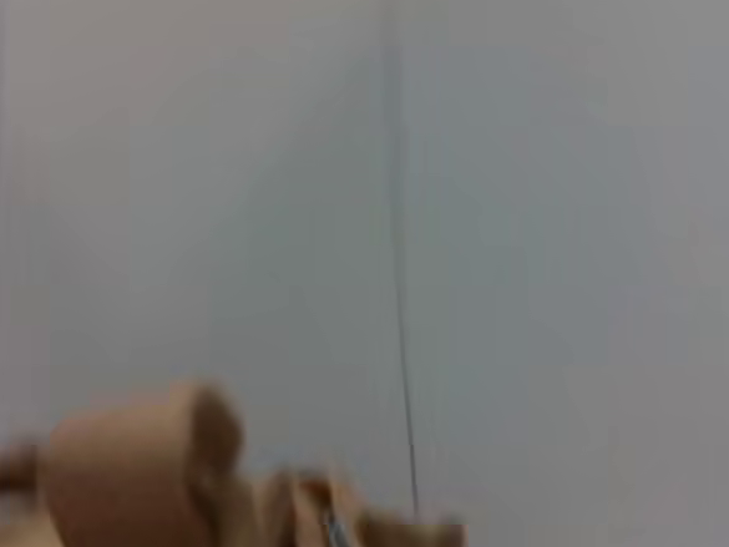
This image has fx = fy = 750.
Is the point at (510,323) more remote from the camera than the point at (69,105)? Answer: no
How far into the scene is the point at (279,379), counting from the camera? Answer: The camera is 0.591 meters from the point at (279,379).
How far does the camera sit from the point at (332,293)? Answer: About 0.586 meters from the camera.
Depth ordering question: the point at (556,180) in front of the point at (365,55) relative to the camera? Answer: yes
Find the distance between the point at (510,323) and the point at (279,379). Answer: Estimated: 0.187 meters.
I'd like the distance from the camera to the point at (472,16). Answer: It's 0.569 meters away.
